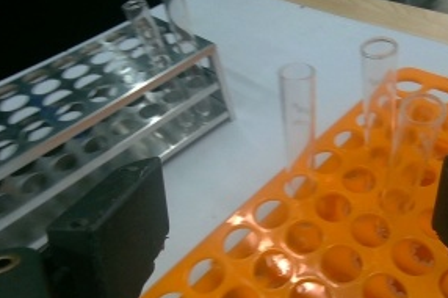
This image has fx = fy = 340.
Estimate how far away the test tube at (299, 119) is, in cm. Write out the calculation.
Physical size: about 1.4 cm
Edges: (282, 119), (314, 119)
Size in the image = 314 - 282 = 32 px
Distance = focal length * physical size / size in the image = 340 * 1.4 / 32 = 14.9 cm
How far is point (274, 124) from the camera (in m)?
0.30
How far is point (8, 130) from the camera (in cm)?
21.6
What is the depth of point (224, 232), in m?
0.17
